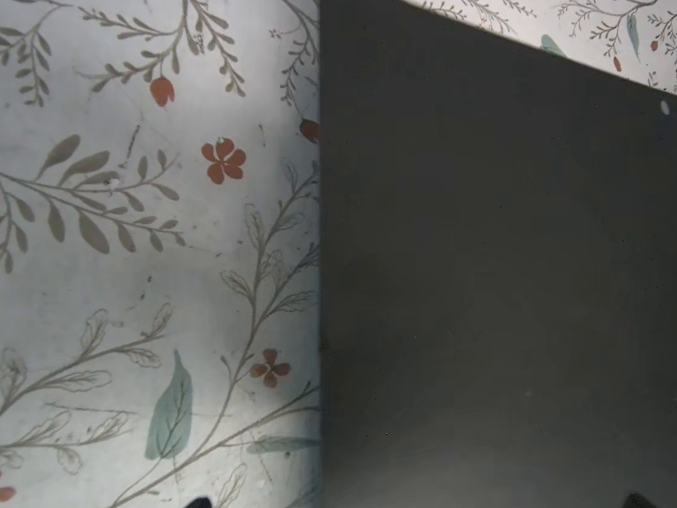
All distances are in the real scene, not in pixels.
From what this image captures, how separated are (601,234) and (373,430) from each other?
0.467 feet

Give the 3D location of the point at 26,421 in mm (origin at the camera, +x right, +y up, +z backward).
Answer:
(-96, -50, -147)

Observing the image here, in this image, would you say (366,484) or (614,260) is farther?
(614,260)

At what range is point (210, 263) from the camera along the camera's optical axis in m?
0.17

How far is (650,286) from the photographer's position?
18.4 cm

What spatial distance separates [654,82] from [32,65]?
35.0 centimetres

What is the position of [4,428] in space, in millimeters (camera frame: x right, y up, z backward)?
(-101, -51, -145)

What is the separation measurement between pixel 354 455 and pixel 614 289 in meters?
0.14

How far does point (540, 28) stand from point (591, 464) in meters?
0.23

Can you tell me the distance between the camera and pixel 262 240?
0.17m

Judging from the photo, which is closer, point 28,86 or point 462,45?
point 28,86

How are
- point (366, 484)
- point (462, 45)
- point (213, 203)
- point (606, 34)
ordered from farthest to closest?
point (606, 34) > point (462, 45) > point (213, 203) > point (366, 484)

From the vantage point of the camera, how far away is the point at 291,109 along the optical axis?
18.7cm

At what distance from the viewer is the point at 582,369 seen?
16.5cm

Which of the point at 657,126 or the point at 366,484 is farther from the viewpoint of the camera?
the point at 657,126

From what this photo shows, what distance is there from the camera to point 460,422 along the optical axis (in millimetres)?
154

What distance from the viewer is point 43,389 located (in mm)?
149

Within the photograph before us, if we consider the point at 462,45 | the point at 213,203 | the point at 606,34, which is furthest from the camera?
the point at 606,34

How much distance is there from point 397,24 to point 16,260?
0.556 feet

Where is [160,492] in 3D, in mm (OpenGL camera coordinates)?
(-60, -78, -151)

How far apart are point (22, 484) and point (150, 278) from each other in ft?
0.23

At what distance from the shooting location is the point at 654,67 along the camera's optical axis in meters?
0.27

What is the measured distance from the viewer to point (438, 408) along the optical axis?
0.507 feet
